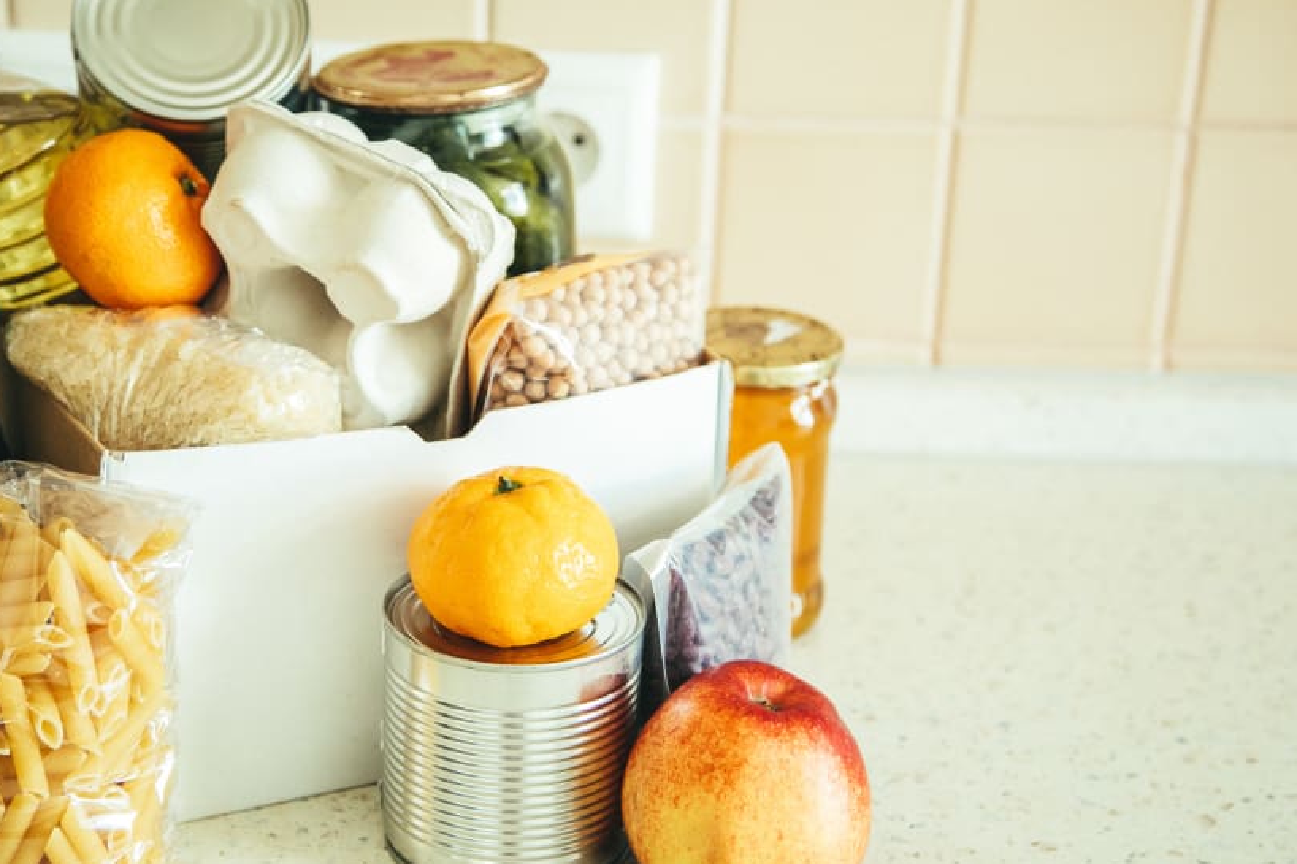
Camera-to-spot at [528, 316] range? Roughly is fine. 101 cm
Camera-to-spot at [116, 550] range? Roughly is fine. 93 cm
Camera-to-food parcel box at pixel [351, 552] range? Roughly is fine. 100 cm
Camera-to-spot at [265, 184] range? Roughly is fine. 99 cm
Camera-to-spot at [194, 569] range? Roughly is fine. 97 cm
